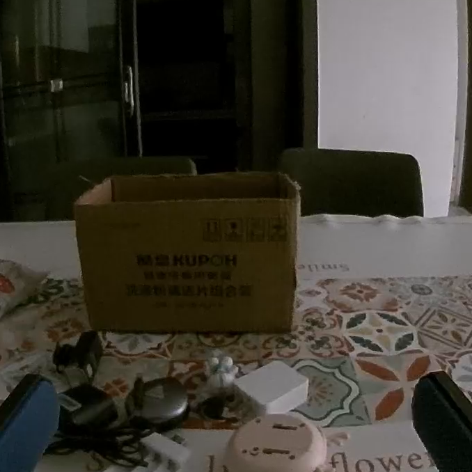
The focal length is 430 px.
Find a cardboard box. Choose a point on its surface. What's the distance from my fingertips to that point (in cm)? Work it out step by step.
Where the fingertips would meet: at (236, 371), depth ≈ 12.9 cm
Cardboard box: at (189, 255), depth ≈ 41.8 cm
Ahead = object depth - fingertip depth = 41.8 - 12.9 = 28.9 cm
Right of the fingertips ≈ -4.3 cm
Down from the fingertips ≈ -3.4 cm
Straight-line distance = √(ahead² + right² + down²) = √(28.9² + (-4.3)² + (-3.4)²) = 29.4 cm
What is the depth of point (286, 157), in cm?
103.8
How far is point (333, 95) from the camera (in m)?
1.529
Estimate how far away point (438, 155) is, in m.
1.604
